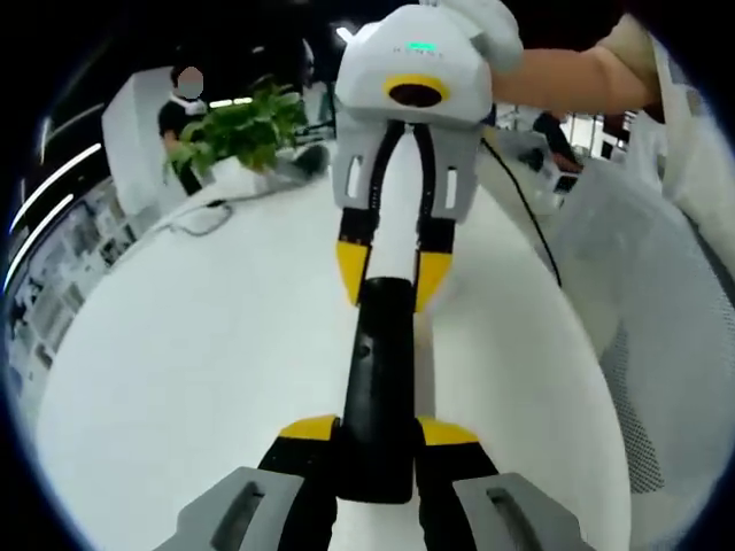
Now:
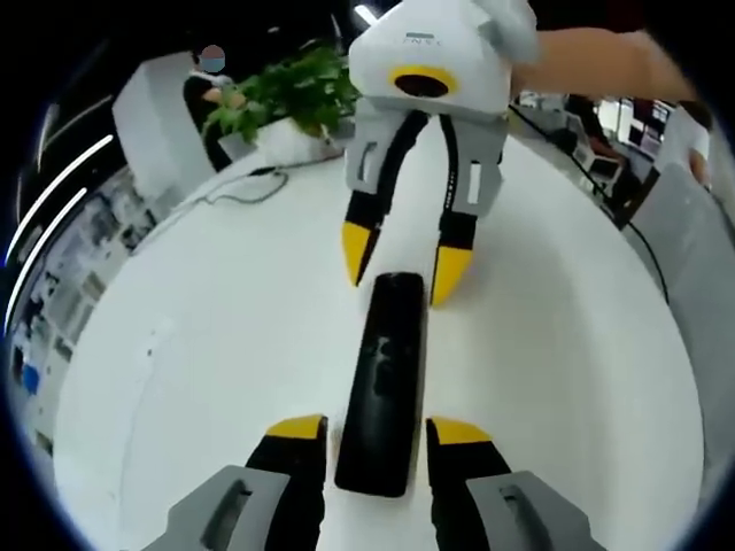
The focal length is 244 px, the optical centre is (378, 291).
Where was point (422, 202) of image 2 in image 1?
[320, 235]
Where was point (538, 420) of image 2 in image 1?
hidden
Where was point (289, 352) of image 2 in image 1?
[194, 358]
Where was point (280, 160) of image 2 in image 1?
[233, 192]
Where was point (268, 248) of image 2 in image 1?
[199, 277]
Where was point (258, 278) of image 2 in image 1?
[188, 302]
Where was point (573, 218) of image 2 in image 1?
[473, 237]
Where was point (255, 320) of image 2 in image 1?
[180, 334]
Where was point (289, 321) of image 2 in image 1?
[199, 335]
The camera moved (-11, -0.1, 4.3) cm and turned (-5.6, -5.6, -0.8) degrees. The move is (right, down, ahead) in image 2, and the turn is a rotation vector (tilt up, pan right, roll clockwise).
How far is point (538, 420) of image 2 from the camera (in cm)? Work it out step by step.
In image 1: hidden, so can't triangulate
Depth by eye ≈ 12.1 cm
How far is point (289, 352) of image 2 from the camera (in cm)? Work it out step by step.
In image 1: (194, 358)
Lens distortion: too large to triangulate
Depth by eye ≈ 18.6 cm
